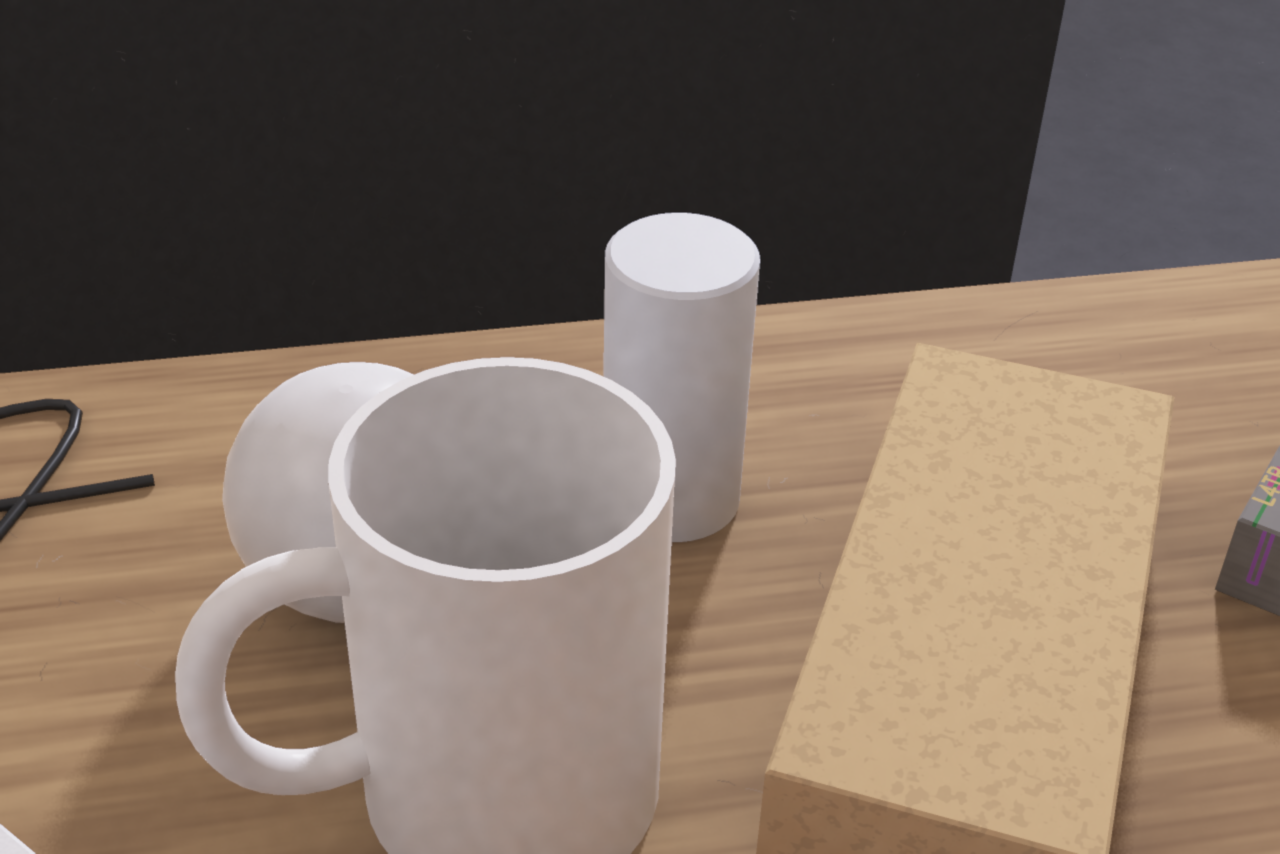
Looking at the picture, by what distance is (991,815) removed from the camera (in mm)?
359

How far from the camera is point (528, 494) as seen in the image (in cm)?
39.3

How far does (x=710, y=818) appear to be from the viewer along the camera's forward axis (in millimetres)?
401

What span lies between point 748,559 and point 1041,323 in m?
0.154

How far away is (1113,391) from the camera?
1.556ft

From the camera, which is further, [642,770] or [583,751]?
[642,770]

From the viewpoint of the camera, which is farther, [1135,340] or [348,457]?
[1135,340]

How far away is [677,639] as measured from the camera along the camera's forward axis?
0.446 m

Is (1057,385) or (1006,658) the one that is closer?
(1006,658)

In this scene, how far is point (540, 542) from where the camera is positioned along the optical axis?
0.402 meters

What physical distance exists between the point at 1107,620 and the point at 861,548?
6.1cm

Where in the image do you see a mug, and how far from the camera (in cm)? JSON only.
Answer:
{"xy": [477, 655], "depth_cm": 33.1}

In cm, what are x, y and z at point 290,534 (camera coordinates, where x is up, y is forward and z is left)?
(-2.6, 40.7, 8.3)

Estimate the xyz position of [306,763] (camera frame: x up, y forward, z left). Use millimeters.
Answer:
(-74, 374, 73)

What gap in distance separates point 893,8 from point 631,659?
0.622m

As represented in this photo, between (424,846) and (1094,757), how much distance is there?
5.82 inches

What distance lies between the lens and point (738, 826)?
39.9 cm

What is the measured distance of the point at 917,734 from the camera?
375 mm
